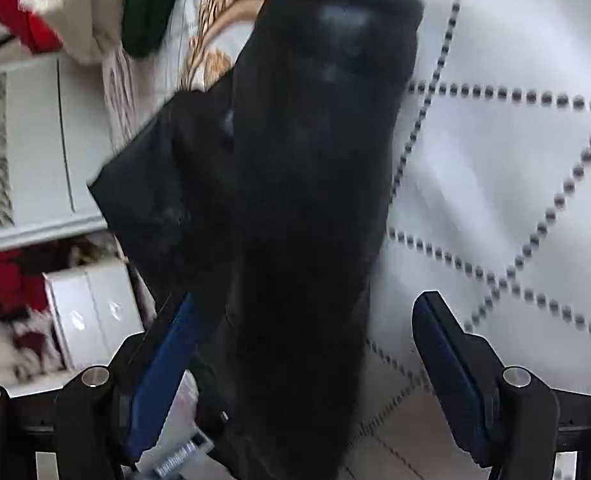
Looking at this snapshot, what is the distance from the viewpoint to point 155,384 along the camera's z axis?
85 mm

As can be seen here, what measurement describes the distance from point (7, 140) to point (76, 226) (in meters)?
0.57

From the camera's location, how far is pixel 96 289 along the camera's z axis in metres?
1.75

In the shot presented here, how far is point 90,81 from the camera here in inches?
68.75

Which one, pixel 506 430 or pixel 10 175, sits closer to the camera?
pixel 506 430

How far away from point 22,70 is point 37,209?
76.5 centimetres

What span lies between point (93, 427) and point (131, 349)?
28 mm

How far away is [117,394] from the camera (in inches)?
2.87

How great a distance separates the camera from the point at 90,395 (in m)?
0.07

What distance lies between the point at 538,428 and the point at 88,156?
6.502ft

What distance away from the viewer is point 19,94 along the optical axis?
1.56 meters

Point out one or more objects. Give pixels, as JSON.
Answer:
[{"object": "sleeve", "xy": [320, 157]}]

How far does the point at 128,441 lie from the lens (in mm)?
65

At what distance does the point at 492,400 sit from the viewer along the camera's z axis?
0.232 feet

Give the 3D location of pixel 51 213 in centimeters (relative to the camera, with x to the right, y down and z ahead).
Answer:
(-111.6, -9.4, 158.5)

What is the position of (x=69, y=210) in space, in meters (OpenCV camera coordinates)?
(-1.042, -0.110, 1.626)

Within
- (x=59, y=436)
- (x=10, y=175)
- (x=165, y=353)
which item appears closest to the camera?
(x=59, y=436)
